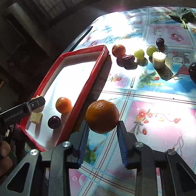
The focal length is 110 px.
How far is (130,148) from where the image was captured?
0.073 m

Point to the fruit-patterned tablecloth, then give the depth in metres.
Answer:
[165,122], 0.136 metres

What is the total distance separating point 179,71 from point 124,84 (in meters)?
0.115

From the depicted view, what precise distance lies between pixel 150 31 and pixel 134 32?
0.059m

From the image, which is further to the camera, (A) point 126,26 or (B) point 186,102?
(A) point 126,26

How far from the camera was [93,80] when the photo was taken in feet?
0.768

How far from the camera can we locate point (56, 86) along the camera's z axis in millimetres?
324

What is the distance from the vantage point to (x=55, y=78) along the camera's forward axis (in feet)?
1.182

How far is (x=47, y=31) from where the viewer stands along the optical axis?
160.3 cm

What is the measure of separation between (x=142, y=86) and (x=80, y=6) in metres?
1.560

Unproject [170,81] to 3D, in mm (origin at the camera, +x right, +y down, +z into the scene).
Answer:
(129, -28, 164)

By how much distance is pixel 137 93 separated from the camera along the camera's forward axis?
18.6cm

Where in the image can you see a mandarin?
[118,50]

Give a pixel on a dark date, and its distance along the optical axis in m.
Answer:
(128,58), 0.221 m

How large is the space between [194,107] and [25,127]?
422 mm

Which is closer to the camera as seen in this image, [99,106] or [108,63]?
[99,106]

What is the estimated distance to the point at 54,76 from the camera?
369mm

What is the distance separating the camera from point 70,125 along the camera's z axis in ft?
0.631

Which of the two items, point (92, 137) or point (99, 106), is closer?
point (99, 106)

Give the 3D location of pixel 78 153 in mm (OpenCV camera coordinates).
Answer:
(-14, 40, 71)
